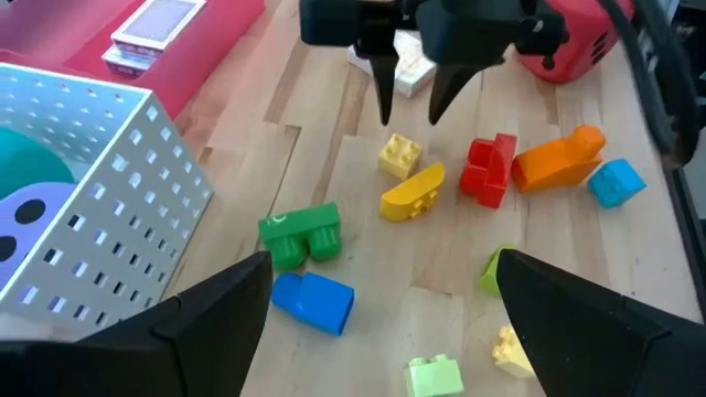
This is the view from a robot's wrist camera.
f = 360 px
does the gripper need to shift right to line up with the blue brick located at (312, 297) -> No.
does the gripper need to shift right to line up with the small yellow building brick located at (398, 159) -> Yes.
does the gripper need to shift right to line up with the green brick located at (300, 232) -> No.
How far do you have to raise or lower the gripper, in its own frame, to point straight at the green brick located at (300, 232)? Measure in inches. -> The up/down offset of the green brick located at (300, 232) from the tool axis, in the end effector's frame, is 2.4 inches down.
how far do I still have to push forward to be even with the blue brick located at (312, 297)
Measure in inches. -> That'd be 4.7 inches.
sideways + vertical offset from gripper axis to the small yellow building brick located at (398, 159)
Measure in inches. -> It's 1.1 inches to the right and 0.8 inches down.
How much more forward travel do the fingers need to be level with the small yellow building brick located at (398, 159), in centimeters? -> I'd say 22.6 centimeters.
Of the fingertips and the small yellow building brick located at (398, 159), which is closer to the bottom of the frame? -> The fingertips are nearer the bottom of the frame than the small yellow building brick located at (398, 159).
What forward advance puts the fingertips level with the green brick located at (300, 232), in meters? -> 0.157 meters along the approach axis.
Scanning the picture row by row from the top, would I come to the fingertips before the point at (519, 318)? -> Yes.
